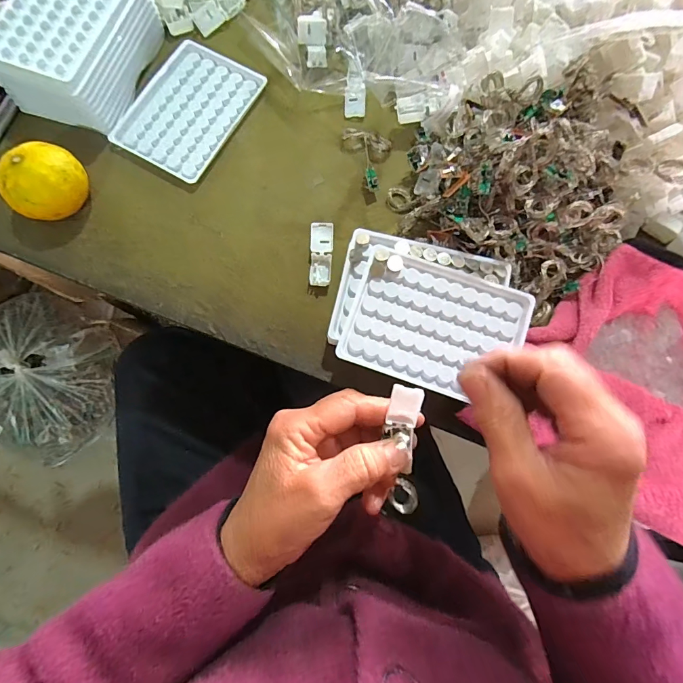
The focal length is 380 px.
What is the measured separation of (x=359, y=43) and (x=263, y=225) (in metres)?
0.197

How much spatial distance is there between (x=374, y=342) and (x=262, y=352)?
0.314 ft

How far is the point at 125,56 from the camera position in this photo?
0.346 metres

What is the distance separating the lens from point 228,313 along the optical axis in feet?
1.067

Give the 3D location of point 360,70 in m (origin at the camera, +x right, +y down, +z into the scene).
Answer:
(0.018, -0.255, 0.362)

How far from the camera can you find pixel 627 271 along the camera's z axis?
30.7 centimetres

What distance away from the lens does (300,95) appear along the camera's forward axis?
366mm

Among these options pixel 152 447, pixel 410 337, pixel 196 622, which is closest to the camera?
pixel 196 622

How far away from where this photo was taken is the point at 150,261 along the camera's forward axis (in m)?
0.335

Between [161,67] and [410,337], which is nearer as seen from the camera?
[410,337]

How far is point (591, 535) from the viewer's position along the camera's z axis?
0.179 meters

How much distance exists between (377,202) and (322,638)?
33.1 centimetres

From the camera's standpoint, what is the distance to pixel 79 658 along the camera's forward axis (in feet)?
0.670

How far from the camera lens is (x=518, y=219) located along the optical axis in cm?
31.3

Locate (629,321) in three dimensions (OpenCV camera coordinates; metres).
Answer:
(0.243, -0.017, 0.325)

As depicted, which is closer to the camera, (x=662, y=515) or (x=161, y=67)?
(x=662, y=515)

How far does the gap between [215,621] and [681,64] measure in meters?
0.480

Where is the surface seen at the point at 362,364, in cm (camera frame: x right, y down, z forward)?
(1.6, 1.7, 28.3)

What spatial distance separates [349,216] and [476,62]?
153mm

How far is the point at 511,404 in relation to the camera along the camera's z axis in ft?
0.677

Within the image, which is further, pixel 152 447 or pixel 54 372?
pixel 54 372

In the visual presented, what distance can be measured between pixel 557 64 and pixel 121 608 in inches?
18.92

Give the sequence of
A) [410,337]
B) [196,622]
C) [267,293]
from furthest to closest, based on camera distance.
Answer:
[267,293]
[410,337]
[196,622]
